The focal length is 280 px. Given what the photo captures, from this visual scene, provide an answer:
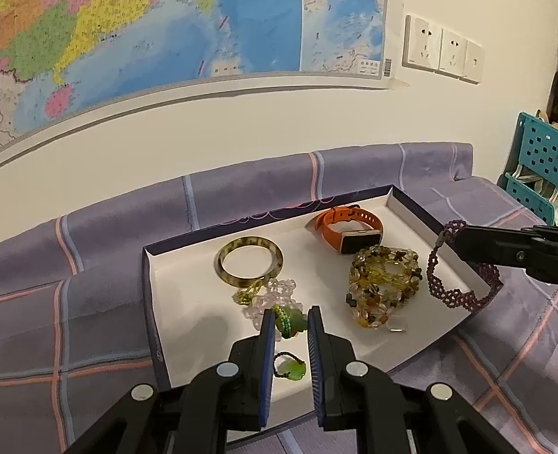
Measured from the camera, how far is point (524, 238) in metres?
0.101

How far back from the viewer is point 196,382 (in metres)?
0.069

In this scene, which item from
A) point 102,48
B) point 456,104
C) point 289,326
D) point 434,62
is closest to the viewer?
point 289,326

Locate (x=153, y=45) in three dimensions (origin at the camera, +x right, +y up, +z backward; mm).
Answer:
(-129, 188, -217)

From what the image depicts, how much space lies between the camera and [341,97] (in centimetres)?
34.4

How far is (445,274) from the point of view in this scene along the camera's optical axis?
25.2 centimetres

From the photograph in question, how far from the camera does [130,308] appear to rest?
0.218m

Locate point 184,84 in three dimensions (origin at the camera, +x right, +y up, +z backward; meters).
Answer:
(-0.103, 0.156, -0.258)

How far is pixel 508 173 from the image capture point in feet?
2.189

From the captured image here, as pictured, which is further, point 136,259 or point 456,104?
point 456,104

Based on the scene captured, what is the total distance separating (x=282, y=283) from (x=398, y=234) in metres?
0.154

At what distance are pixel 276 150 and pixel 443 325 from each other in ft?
0.925

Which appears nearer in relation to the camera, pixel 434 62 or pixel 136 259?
pixel 136 259

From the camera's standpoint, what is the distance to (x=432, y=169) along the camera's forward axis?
0.462 m

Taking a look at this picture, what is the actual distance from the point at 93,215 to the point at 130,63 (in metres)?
0.176

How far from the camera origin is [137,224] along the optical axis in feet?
0.973

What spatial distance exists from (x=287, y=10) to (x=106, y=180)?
285mm

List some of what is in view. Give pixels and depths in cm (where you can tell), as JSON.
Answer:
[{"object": "pale crystal bracelet", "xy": [275, 298]}, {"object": "white tray", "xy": [189, 298], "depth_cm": 22.9}, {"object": "green pendant", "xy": [290, 370], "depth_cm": 17.2}, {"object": "olive bangle", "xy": [250, 260]}, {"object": "purple cloth", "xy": [514, 343], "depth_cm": 17.6}]
